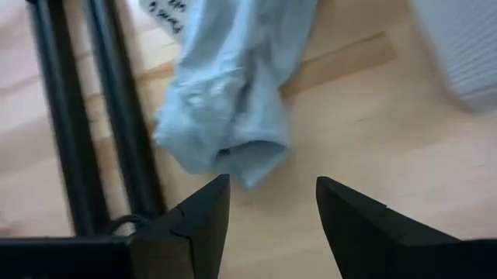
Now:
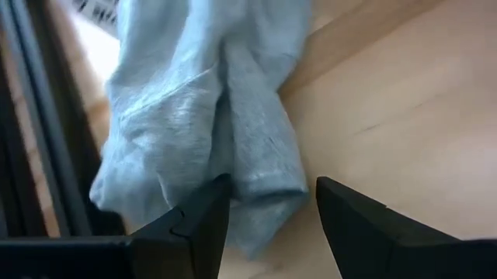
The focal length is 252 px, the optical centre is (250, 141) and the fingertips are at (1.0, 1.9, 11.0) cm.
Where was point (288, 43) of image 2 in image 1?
[288, 62]
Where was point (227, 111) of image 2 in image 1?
[247, 95]
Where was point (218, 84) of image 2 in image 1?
[244, 78]
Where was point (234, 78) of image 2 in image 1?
[254, 76]
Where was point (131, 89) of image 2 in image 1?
[189, 69]
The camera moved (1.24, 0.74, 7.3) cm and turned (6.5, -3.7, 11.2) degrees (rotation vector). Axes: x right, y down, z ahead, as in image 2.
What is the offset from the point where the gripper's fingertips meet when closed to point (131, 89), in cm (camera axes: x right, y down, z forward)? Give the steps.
Match in image 1: (189, 69)
Lens distortion: small
Corrected for the turn = (189, 69) rotated by (-6.5, 3.7, -11.2) degrees = (198, 111)
Parallax in x = 198 - 131 = 67 px
Pixels from centre = 198 - 250 = -52 px
Depth = (focal length * move right - pixels from centre * move ahead) / parallax = (252 * 1.24 - (-52) * 7.3) / 67 = (312.48 - (-379.6)) / 67 = 692.08 / 67 = 10.3 cm
Right of the camera = (x - centre x) * depth / focal length = (131 - 250) * 10.3 / 252 = -4.9 cm
Down from the camera = (y - centre y) * depth / focal length = (89 - 141) * 10.3 / 252 = -2.1 cm
Offset = (right, down, depth) - fingertips = (-4.9, -2.1, 10.3) - (1.0, 1.9, 11.0) = (-5.9, -4.0, -0.7) cm
If I closed now, would that point be between the fingertips? no
